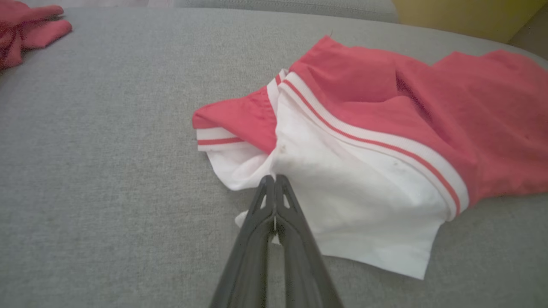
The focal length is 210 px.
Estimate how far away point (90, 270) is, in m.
0.111
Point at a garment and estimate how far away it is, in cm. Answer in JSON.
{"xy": [343, 188], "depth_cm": 11.3}
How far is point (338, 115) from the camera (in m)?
0.144
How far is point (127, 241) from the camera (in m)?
0.119
